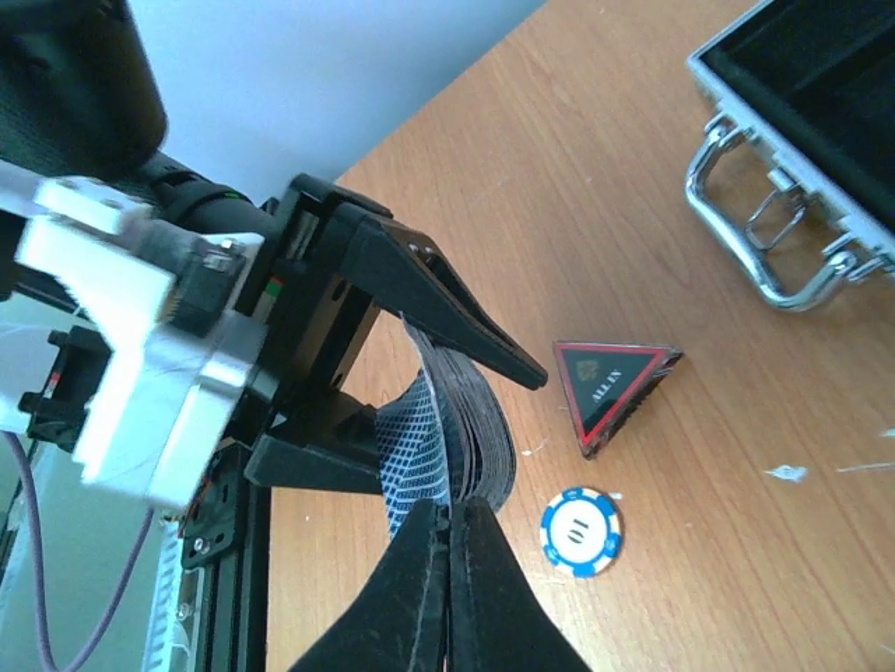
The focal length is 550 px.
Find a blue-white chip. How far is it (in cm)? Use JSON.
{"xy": [579, 524], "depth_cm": 25.5}
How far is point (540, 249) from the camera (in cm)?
34.7
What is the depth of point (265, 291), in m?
0.174
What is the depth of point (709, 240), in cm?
27.6
